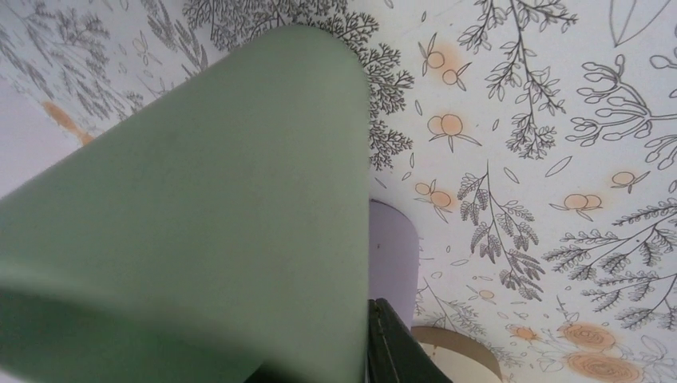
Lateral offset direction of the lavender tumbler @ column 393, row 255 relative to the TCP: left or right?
right
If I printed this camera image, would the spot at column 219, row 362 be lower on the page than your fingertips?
yes
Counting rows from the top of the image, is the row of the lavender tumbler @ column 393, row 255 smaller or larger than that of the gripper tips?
smaller
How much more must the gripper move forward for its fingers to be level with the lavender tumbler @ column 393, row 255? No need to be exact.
8 centimeters
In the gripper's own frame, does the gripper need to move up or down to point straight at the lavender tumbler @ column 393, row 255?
down
